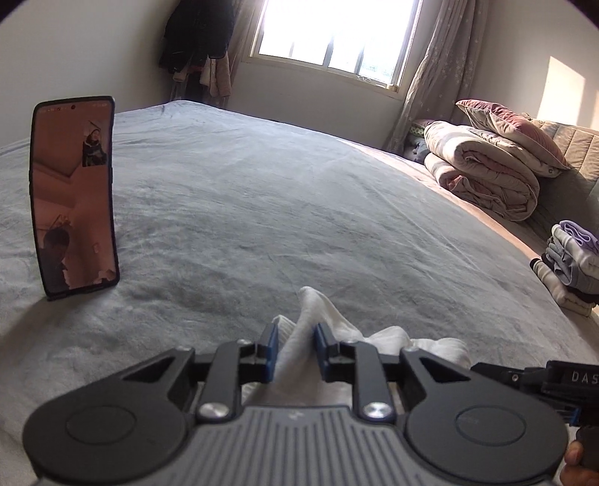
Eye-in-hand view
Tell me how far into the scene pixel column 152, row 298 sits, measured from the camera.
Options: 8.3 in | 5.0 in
8.3 in
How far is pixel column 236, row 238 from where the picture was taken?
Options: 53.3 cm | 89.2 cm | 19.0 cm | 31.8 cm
31.8 cm
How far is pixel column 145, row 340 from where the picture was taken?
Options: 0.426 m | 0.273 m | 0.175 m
0.175 m
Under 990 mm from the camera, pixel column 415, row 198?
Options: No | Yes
Yes
